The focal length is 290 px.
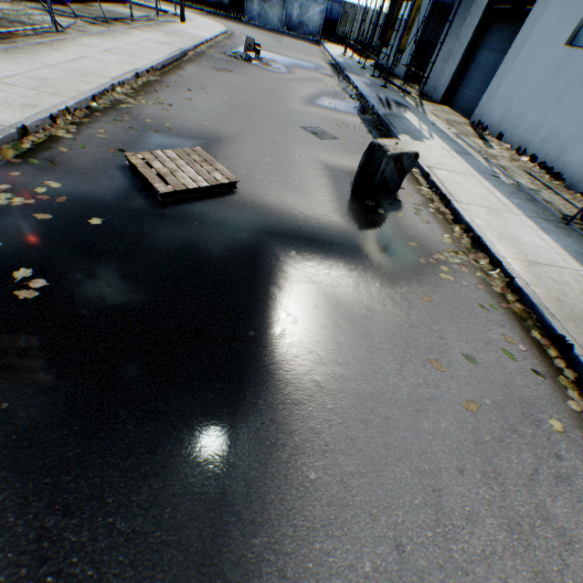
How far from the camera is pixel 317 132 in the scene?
8.16 metres

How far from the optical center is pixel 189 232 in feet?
12.6

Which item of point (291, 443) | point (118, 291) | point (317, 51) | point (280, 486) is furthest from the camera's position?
point (317, 51)

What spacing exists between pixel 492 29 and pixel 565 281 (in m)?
14.7

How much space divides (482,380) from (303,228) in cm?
296

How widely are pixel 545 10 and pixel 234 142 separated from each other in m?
12.1

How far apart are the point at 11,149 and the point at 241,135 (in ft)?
13.6

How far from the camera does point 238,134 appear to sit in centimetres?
674

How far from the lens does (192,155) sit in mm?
5086

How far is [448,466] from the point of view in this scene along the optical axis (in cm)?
237

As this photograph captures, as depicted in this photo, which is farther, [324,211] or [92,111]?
[92,111]

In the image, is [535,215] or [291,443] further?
[535,215]

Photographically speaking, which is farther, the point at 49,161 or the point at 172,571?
the point at 49,161

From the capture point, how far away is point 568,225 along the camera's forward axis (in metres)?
6.36

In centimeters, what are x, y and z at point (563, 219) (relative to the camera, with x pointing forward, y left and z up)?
(653, -607, 160)

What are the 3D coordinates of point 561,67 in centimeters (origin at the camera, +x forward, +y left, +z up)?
(905, -835, 694)

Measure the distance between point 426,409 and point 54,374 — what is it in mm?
3135

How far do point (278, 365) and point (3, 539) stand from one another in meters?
1.95

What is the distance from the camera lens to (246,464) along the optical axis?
2088 mm

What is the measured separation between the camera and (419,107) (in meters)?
13.4

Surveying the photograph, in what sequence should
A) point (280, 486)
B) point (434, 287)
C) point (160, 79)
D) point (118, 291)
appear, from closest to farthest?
point (280, 486)
point (118, 291)
point (434, 287)
point (160, 79)

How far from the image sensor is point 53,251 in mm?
3129

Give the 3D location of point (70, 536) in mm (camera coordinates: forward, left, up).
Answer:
(1660, 1253, -1393)
